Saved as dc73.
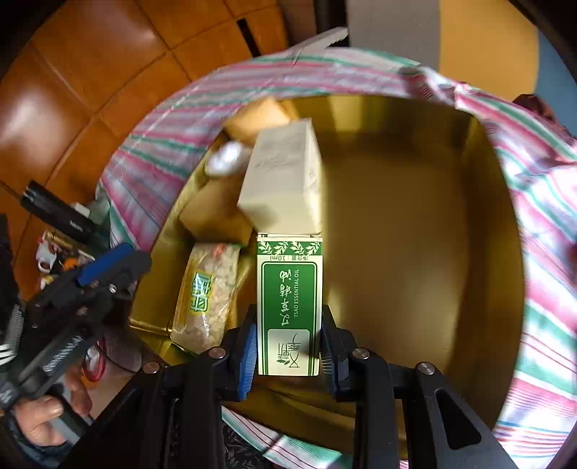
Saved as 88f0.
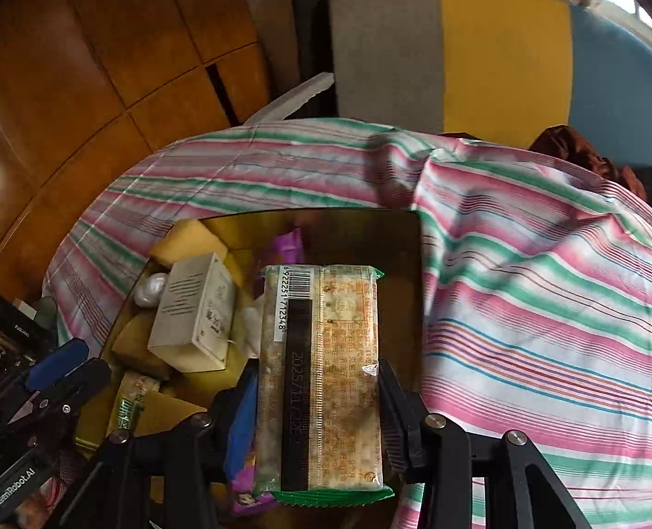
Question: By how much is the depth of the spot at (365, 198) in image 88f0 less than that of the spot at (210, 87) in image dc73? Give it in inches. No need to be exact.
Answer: 5 inches

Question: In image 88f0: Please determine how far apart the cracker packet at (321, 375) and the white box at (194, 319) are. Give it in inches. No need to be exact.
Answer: about 6 inches

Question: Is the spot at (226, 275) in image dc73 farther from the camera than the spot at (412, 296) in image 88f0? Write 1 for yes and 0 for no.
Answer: 0

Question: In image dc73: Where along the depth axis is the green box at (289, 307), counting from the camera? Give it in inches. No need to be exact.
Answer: about 4 inches

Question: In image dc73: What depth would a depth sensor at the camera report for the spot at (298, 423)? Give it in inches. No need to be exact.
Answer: about 4 inches

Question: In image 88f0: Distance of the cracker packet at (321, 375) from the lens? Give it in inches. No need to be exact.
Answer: about 4 inches

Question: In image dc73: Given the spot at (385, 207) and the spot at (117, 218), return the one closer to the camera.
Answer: the spot at (385, 207)

